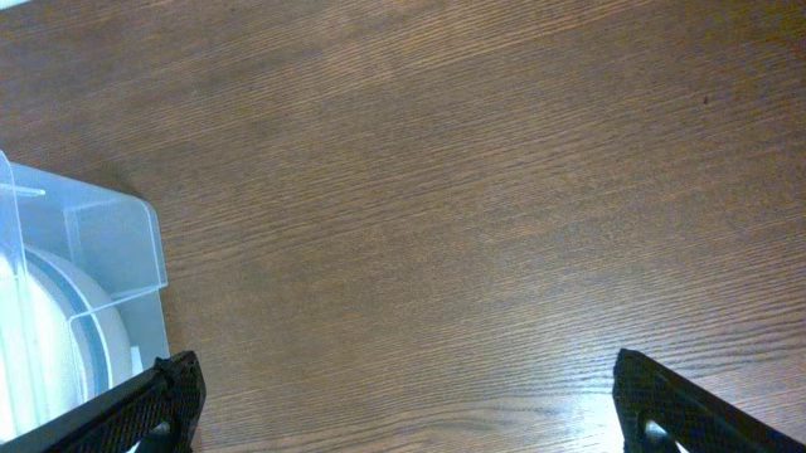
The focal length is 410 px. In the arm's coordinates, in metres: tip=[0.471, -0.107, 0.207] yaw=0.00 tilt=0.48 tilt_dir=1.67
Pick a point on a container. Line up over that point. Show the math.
Container: pixel (52, 310)
Where the gripper would land: (414, 285)
Error right in the image ≈ -0.222 m
Error up in the image ≈ -0.012 m
Image right, in the arm's axes = (cos(yaw), sin(yaw)) = (cos(0.00), sin(0.00)) = (1.000, 0.000)
Image up, in the arm's axes = (-sin(yaw), cos(yaw)) = (0.000, 1.000)
Move = error right * image right + error up * image up = -0.222 * (1.000, 0.000) + (-0.012) * (0.000, 1.000) = (-0.222, -0.012) m
Target = tip + move = (0.471, -0.107) + (-0.222, -0.012) = (0.249, -0.119) m
Length of the move = sqrt((-0.222)^2 + (-0.012)^2) = 0.222 m
Lined up before the move (within 0.02 m)? 0.222 >= 0.02, so no
